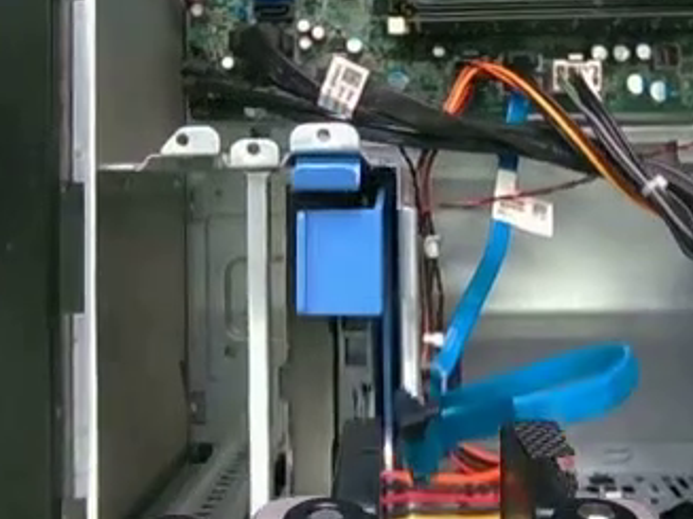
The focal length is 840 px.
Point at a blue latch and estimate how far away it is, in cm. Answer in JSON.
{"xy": [338, 231], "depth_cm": 21.1}
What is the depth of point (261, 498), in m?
0.212
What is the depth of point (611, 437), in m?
0.361
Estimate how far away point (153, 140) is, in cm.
28.7
